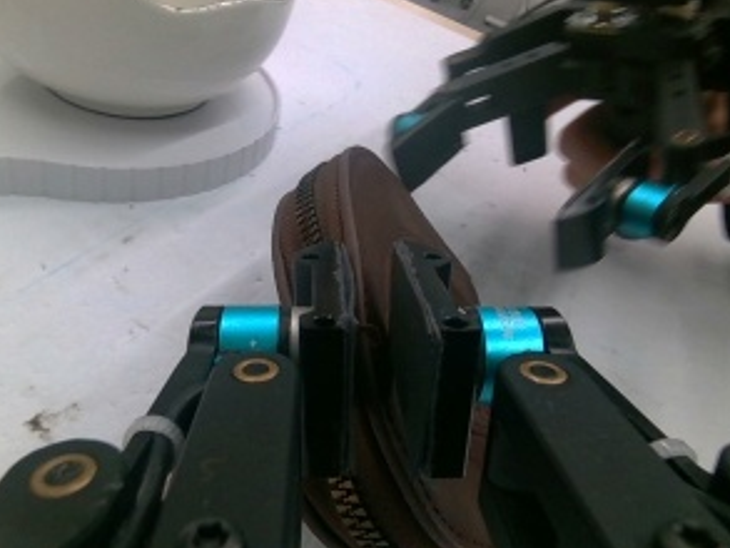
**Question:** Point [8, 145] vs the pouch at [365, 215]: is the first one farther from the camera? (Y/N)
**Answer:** Y

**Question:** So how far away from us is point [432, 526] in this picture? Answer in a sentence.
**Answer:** I'd say 3.8 inches.

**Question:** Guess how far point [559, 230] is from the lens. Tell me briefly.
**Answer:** 6.5 inches, roughly.

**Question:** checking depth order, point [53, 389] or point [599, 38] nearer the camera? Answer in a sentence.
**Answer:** Point [53, 389] is nearer.

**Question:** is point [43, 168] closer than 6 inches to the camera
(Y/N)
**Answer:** N

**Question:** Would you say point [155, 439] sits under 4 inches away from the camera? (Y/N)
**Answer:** Y

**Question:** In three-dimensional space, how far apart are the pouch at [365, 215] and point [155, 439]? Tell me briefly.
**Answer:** roughly 3.8 inches

